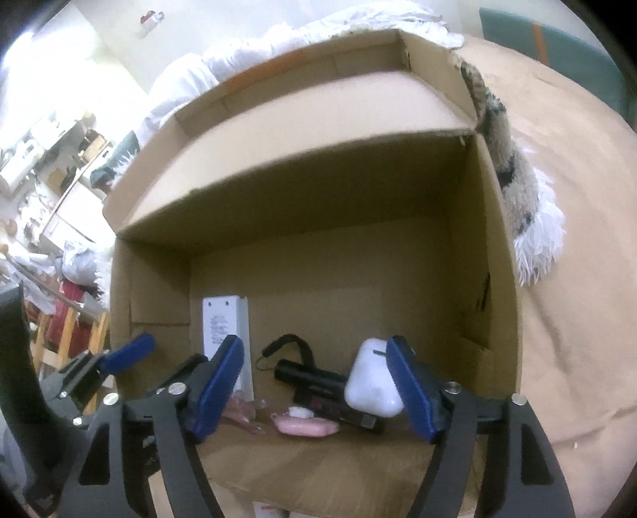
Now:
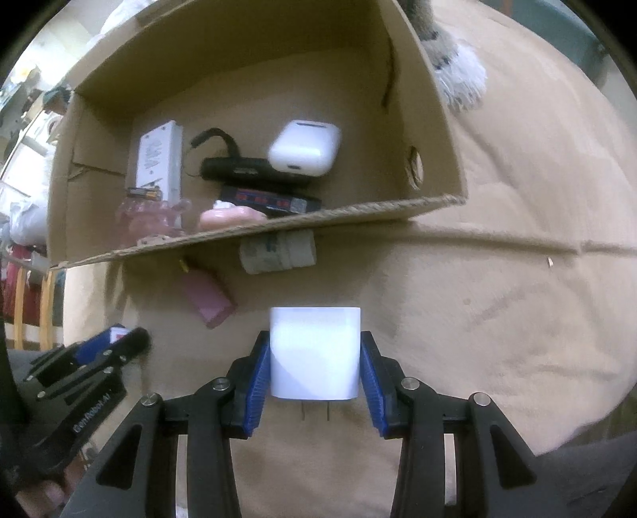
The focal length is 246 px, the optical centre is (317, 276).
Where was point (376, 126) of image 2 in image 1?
[450, 338]
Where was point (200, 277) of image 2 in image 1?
hidden
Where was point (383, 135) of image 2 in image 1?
[456, 348]
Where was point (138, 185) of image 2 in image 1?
[207, 355]
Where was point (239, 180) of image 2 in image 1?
[314, 391]
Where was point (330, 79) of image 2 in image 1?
[406, 269]
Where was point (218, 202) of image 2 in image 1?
[294, 408]
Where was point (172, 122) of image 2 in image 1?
[236, 298]
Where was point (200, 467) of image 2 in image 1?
on the gripper
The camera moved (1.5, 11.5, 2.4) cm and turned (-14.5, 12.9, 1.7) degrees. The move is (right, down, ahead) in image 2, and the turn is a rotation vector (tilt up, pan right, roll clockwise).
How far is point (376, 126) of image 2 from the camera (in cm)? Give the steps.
Same point in image 1: (450, 338)
Lens distortion: too large to triangulate
Depth by eye ≈ 16.0 cm
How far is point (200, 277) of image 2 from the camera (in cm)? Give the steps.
Same point in image 1: hidden, so can't triangulate
Depth by eye ≈ 16.8 cm
